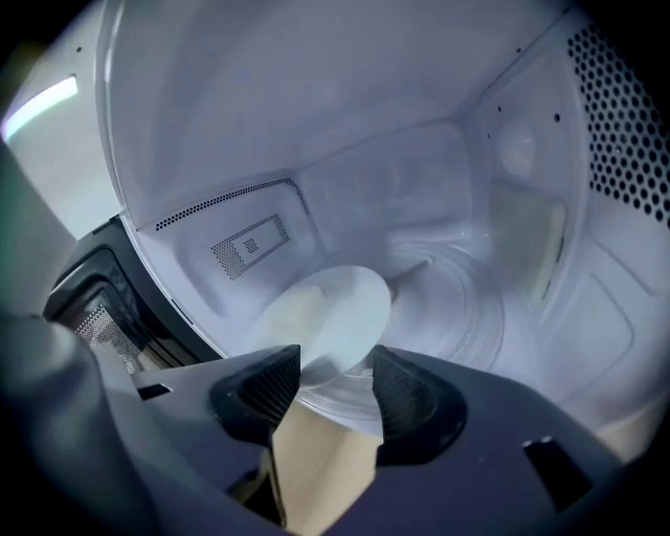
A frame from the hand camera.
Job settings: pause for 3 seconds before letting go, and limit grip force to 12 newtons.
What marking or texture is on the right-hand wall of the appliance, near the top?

A grid of small dark round holes

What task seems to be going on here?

Placing or removing a dish in a microwave

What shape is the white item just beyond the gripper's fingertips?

It is round and flat, like a disc or plate.

Distance of the spot at (252, 247) from the lens? A rough figure will do.

That's 22 centimeters.

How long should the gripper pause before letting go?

It should pause for 3 seconds before letting go.

